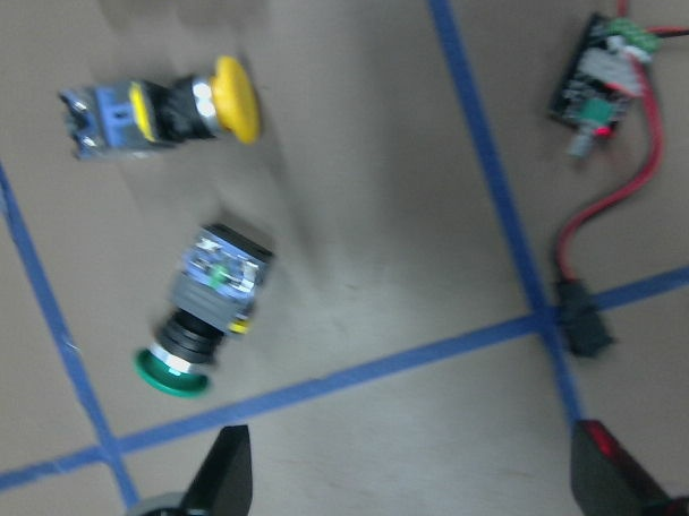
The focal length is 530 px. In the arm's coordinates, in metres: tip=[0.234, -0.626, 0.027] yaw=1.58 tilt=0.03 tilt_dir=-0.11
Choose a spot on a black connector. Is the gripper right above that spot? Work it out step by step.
Black connector: pixel (580, 320)
Where the gripper would land: (391, 322)
Gap right in the picture ~ 0.097 m
Gap up in the picture ~ 0.002 m
Picture right, in the arm's axes = (cos(yaw), sin(yaw)) = (cos(1.58), sin(1.58)) = (-0.009, 1.000)
Picture up, in the arm's axes = (-sin(yaw), cos(yaw)) = (-1.000, -0.009)
Move = gap right * picture right + gap up * picture up = 0.097 * (-0.009, 1.000) + 0.002 * (-1.000, -0.009) = (-0.003, 0.097) m
Goal = tip + move = (0.234, -0.626) + (-0.003, 0.097) = (0.231, -0.529) m
Length of the move = sqrt((-0.003)**2 + 0.097**2) = 0.097 m
Lined up (within 0.02 m)? 0.097 >= 0.02, so no
